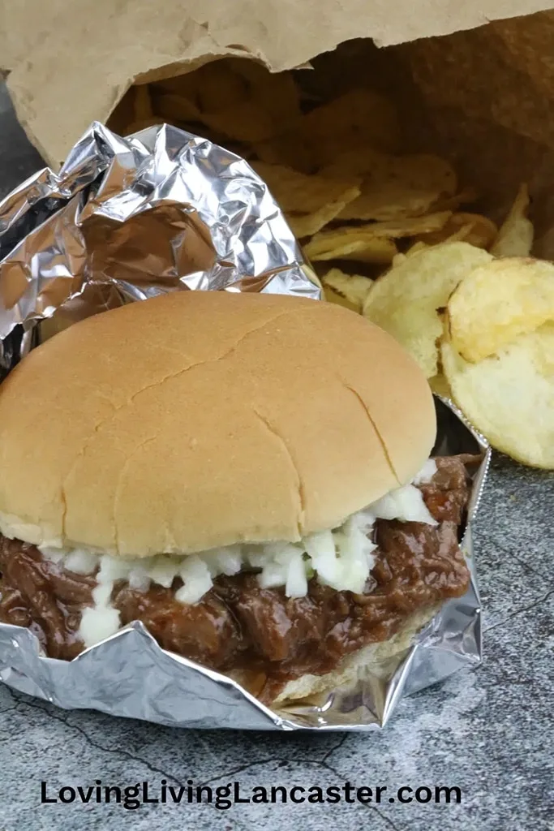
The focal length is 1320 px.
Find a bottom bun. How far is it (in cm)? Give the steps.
Position in the image: (357, 663)
Edge pixels: (272, 706), (439, 609)
Apparent span = √((439 − 272)² + (706 − 609)²) = 193 px
Physical span ≈ 4.3 cm
Distance from the camera = focal length × physical span / apparent span = 1320 × 4.3 / 193 = 29.4 cm
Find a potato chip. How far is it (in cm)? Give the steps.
Position in the image: (373, 233)
Edge pixels: (307, 246), (448, 217)
Apparent span = √((448 − 307)² + (246 − 217)²) = 144 px
Physical span ≈ 4.6 cm
Distance from the camera = focal length × physical span / apparent span = 1320 × 4.6 / 144 = 42.2 cm
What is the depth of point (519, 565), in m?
0.34
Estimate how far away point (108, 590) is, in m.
0.28
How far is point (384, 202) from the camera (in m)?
0.43
